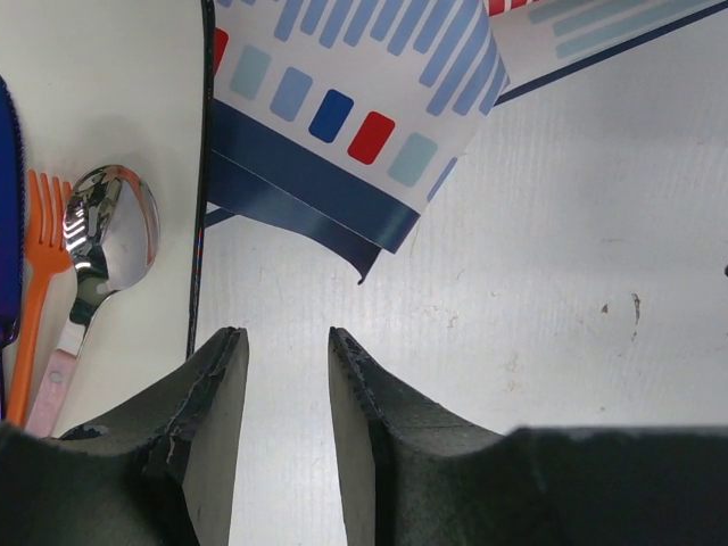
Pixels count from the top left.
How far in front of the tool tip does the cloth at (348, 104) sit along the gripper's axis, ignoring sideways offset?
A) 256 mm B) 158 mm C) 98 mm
C
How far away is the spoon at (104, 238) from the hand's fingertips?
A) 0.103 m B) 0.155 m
A
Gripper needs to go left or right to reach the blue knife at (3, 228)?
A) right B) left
B
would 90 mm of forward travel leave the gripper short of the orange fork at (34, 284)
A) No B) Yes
A
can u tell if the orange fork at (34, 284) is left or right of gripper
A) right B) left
B
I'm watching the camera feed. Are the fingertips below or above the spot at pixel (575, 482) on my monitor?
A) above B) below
A
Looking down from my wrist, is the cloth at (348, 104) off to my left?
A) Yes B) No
B
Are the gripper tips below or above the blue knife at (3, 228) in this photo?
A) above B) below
B
